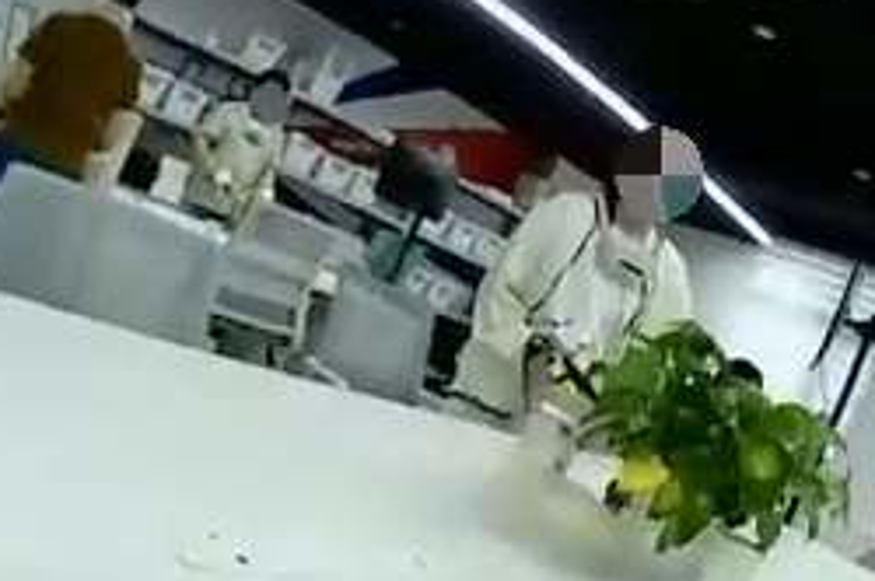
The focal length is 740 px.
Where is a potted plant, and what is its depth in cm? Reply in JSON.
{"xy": [722, 463], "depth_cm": 85.6}
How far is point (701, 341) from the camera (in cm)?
96.3
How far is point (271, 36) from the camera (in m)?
5.16
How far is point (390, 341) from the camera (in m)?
3.23
